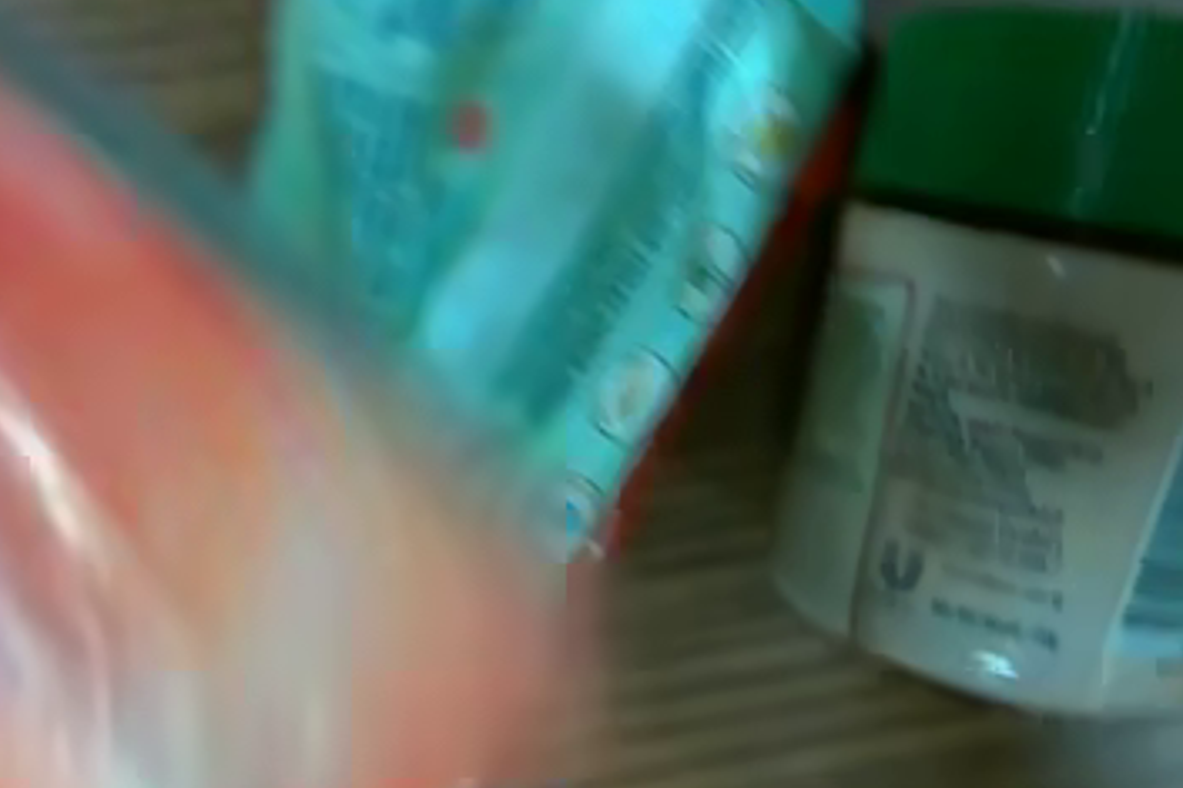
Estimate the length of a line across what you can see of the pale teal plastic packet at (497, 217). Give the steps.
Actual size ≈ 6.5 cm
Edges: (255, 182), (753, 254)
Size in the image = √((753 - 255)² + (254 - 182)²) = 503 px
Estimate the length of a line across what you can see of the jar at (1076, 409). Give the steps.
Actual size ≈ 8.0 cm
Edges: (1002, 697), (1177, 19)
Size in the image = √((1177 - 1002)² + (697 - 19)²) = 700 px
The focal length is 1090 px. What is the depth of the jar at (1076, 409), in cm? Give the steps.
Depth = focal length × actual size / size in the image = 1090 × 8.0 / 700 = 12.5 cm
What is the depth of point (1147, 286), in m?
0.121
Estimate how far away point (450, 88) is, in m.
0.124
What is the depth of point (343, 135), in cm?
12.5
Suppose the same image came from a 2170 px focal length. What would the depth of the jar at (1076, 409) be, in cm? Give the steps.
Depth = focal length × actual size / size in the image = 2170 × 8.0 / 700 = 24.8 cm
